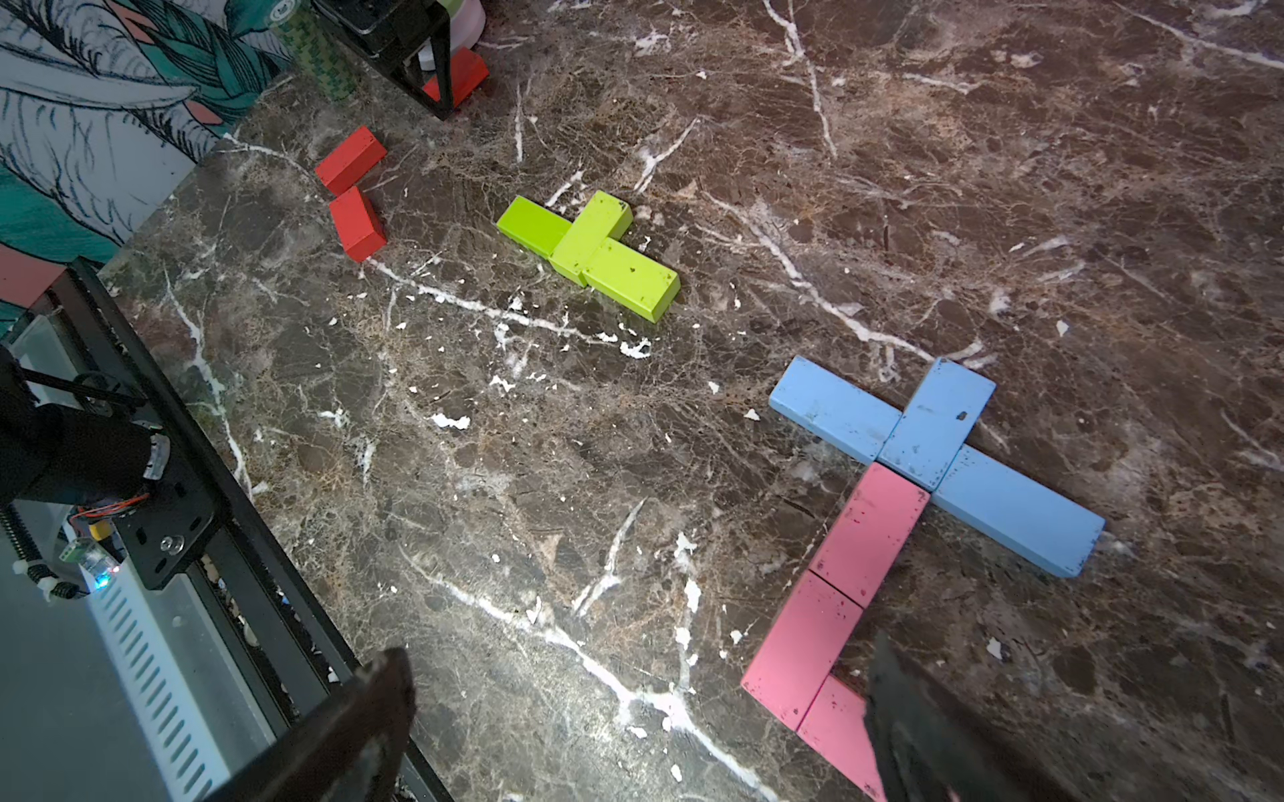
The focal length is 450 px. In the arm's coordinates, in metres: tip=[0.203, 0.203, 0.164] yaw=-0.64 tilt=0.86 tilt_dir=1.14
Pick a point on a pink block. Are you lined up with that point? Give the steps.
Pink block: at (858, 553)
Where the gripper would land if lowered vertically: (706, 629)
Error right in the picture ≈ 0.076 m
Error up in the picture ≈ 0.033 m
Picture right, in the arm's axes = (cos(yaw), sin(yaw)) = (cos(-0.64), sin(-0.64)) = (0.802, -0.597)
Picture up, in the arm's axes = (-sin(yaw), cos(yaw)) = (0.597, 0.802)
Move = error right × picture right + error up × picture up = 0.076 × (0.802, -0.597) + 0.033 × (0.597, 0.802) = (0.081, -0.019) m
Target = tip + move = (0.203, 0.203) + (0.081, -0.019) = (0.284, 0.184) m
Distance to move = √(0.081² + (-0.019)²) = 0.083 m
Lined up (within 0.02 m)? 0.083 ≥ 0.02, so no
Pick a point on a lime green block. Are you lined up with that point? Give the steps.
Lime green block: at (622, 274)
Where the gripper would land if lowered vertically: (706, 629)
Error right in the picture ≈ -0.043 m
Error up in the picture ≈ 0.198 m
Picture right, in the arm's axes = (cos(yaw), sin(yaw)) = (cos(-0.64), sin(-0.64)) = (0.802, -0.597)
Picture up, in the arm's axes = (-sin(yaw), cos(yaw)) = (0.597, 0.802)
Move = error right × picture right + error up × picture up = -0.043 × (0.802, -0.597) + 0.198 × (0.597, 0.802) = (0.084, 0.184) m
Target = tip + move = (0.203, 0.203) + (0.084, 0.184) = (0.287, 0.387) m
Distance to move = √(0.084² + 0.184²) = 0.202 m
Lined up (within 0.02 m)? 0.202 ≥ 0.02, so no
